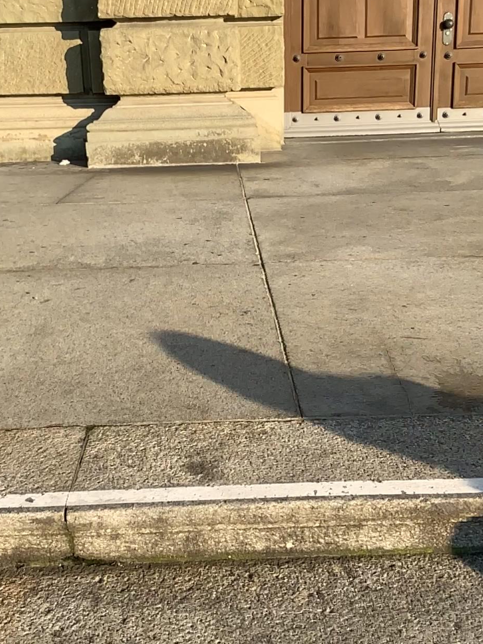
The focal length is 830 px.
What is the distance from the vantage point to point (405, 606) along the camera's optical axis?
1487 mm

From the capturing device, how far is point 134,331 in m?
2.48

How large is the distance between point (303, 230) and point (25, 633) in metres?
2.51

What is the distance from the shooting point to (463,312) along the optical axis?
2.57 metres

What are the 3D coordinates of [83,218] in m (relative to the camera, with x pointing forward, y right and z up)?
(3.99, -0.76, 0.50)

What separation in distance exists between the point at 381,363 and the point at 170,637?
1.02 metres

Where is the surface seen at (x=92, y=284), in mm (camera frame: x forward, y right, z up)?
(2948, -532, 132)

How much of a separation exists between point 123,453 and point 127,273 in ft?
4.65

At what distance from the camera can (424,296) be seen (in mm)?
2737

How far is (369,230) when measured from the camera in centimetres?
364

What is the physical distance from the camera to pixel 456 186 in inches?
174

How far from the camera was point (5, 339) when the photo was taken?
244cm

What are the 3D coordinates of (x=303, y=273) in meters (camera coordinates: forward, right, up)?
(3.04, 0.23, 0.18)

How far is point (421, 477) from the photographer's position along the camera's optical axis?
162cm

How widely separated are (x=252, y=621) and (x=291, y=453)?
1.25 feet

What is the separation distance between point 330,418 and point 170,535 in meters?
0.49

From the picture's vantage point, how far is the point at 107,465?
1.70 meters
